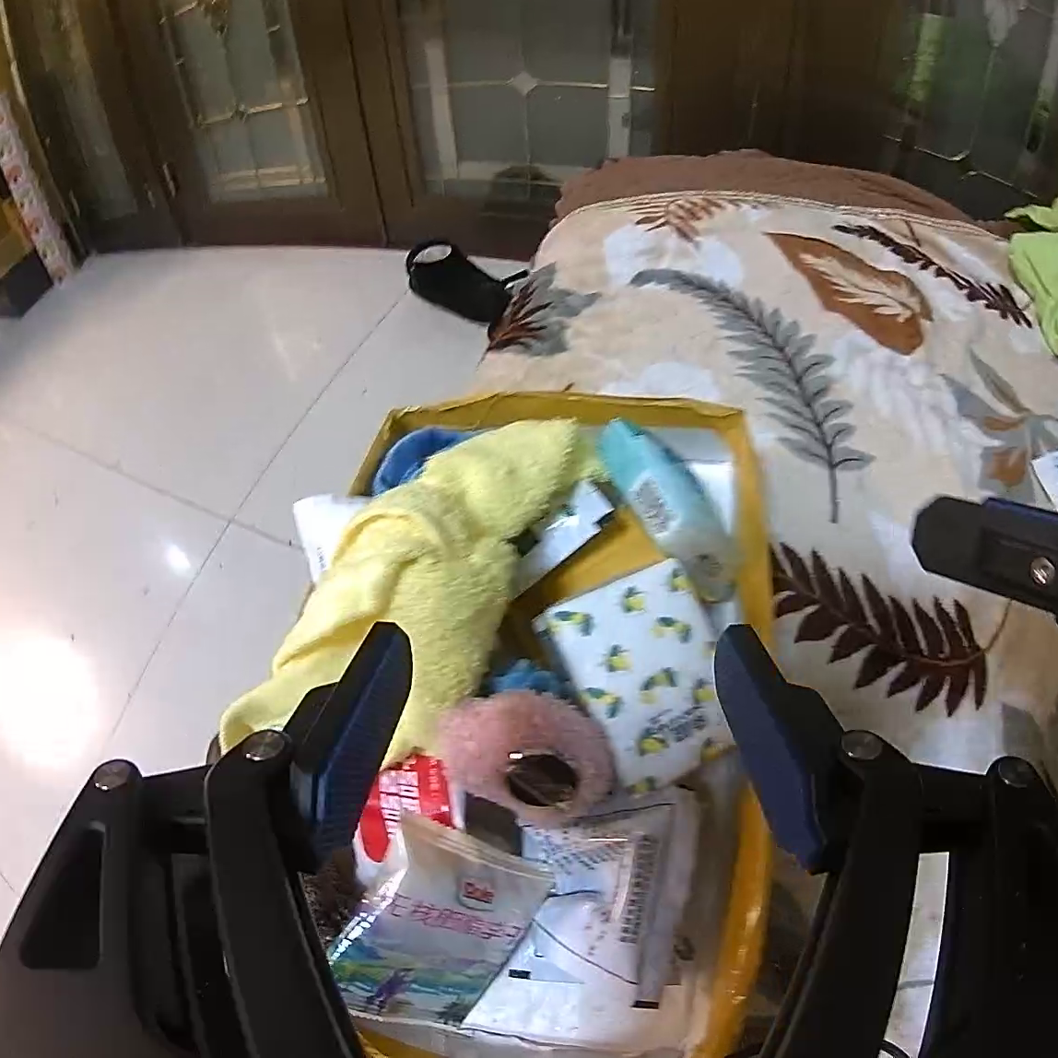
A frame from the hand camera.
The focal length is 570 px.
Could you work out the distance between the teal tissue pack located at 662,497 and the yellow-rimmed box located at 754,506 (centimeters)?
5.0 cm

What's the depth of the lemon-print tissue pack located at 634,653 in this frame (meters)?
0.181 m

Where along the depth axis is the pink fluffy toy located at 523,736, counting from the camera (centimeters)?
15.7 cm

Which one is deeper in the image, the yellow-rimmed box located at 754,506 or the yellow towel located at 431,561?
the yellow-rimmed box

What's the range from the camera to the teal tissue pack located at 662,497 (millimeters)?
213 mm

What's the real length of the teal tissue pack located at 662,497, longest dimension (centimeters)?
8.7 cm

